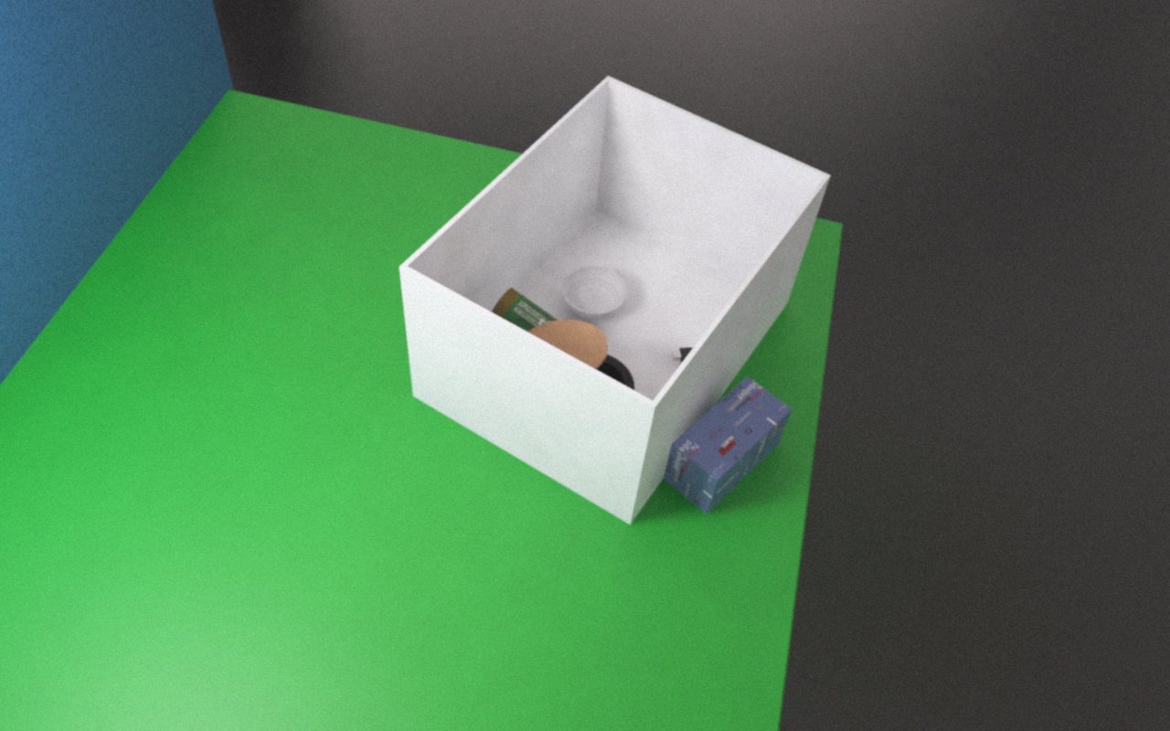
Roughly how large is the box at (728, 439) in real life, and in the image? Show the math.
Physical size ≈ 15.1 cm
Endpoints: (677, 490), (773, 396)
Size in pixels = √((773 - 677)² + (490 - 396)²) = 134 px
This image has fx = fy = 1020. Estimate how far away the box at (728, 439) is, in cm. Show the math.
Distance = focal length · physical size / size in pixels = 1020 · 15.1 / 134 = 114.9 cm
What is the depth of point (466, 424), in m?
1.172
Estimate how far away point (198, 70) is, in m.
1.428
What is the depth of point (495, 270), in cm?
122.1
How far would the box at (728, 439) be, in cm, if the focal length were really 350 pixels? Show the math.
Distance = focal length · physical size / size in pixels = 350 · 15.1 / 134 = 39.4 cm
